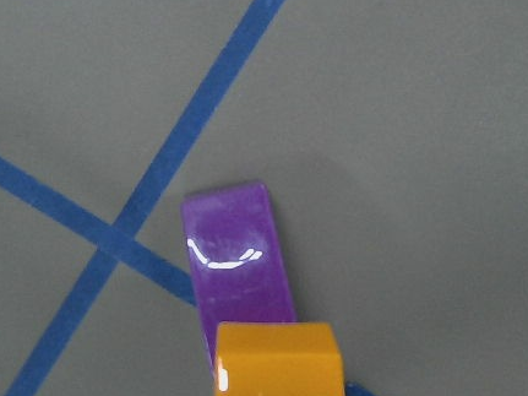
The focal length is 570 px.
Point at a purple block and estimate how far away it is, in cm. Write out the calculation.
Position in the image: (238, 275)
Edges: (193, 282), (282, 262)
Size in pixels = √((282 − 193)² + (282 − 262)²) = 91 px
Real size ≈ 3.1 cm
Distance = focal length × real size / size in pixels = 570 × 3.1 / 91 = 19.4 cm
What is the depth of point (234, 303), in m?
0.189
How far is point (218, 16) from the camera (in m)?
0.212
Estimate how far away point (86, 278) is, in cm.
21.8
